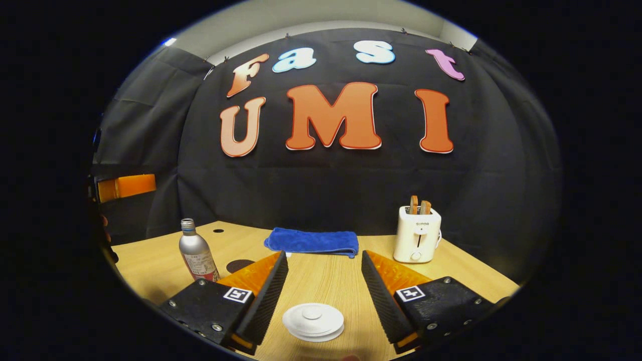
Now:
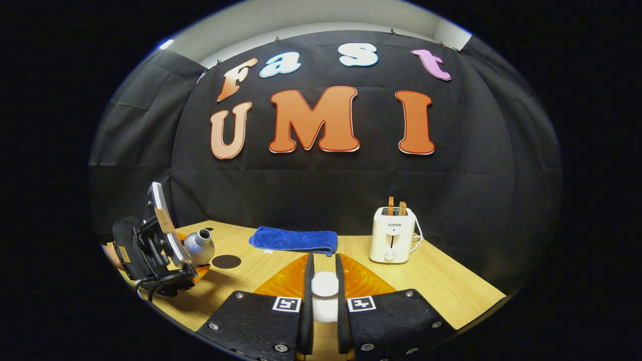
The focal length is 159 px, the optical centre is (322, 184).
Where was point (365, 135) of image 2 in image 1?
[386, 133]
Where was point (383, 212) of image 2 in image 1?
[406, 211]
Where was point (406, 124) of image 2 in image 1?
[426, 122]
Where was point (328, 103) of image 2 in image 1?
[348, 99]
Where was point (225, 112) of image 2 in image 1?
[237, 108]
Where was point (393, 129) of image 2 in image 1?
[414, 127]
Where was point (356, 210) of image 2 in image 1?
[374, 209]
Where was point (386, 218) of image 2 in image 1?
[413, 217]
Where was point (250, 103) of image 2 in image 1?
[263, 98]
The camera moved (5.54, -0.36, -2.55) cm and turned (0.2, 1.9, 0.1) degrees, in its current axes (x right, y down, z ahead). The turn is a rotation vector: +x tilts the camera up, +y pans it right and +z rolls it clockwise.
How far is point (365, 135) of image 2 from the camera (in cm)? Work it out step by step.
Same point in image 1: (386, 133)
Lens distortion: too large to triangulate
Depth ≈ 53.1 cm
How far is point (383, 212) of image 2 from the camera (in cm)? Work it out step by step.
Same point in image 1: (406, 211)
Lens distortion: too large to triangulate
Depth ≈ 47.3 cm
